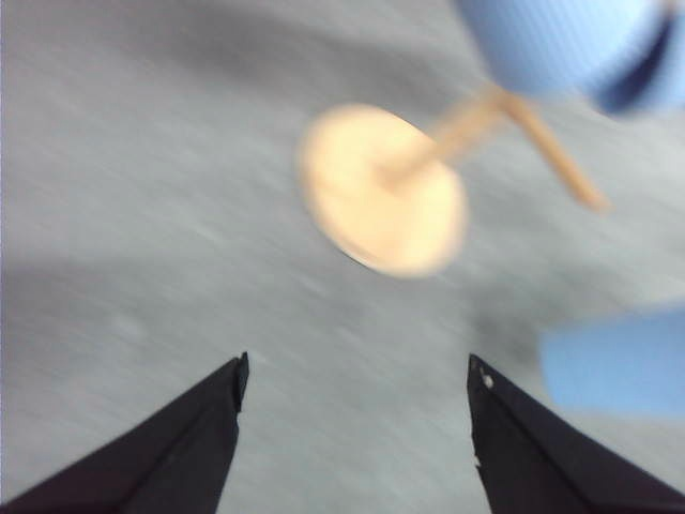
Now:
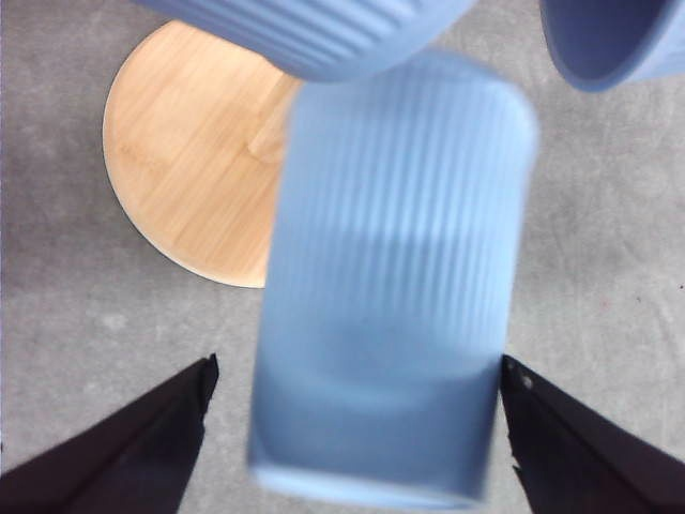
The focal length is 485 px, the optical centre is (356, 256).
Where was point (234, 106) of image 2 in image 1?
[373, 162]
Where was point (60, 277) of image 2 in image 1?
[286, 259]
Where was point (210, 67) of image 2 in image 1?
[358, 140]
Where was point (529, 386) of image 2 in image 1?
on the gripper
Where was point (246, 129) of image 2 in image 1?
[381, 175]
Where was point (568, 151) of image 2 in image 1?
[556, 204]
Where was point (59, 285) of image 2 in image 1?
[286, 263]
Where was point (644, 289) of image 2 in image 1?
[622, 298]
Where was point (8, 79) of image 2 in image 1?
[249, 141]
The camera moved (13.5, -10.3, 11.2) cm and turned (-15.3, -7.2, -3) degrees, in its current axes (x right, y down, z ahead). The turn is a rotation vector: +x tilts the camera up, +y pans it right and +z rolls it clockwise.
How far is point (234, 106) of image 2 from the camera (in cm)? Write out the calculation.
Match in image 1: (373, 162)
Lens distortion: small
With the camera's turn undone = (373, 162) rotated by (15.3, 7.2, 3) degrees = (449, 17)
Shift in x = 449 - 234 = 215 px
Pixels from centre = 449 - 356 = 93 px
Depth = (focal length * move right - pixels from centre * move ahead) / shift = (485 * 13.5 - 93 * 11.2) / 215 = (6547.5 - 1041.6) / 215 = 5505.9 / 215 = 25.6 cm
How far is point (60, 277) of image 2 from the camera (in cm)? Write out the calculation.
Match in image 1: (286, 259)
Lens distortion: small
With the camera's turn undone = (286, 259) rotated by (15.3, 7.2, 3) degrees = (350, 125)
Shift in x = 350 - 60 = 290 px
Pixels from centre = 350 - 356 = -6 px
Depth = (focal length * move right - pixels from centre * move ahead) / shift = (485 * 13.5 - (-6) * 11.2) / 290 = (6547.5 - (-67.2)) / 290 = 6614.7 / 290 = 22.8 cm
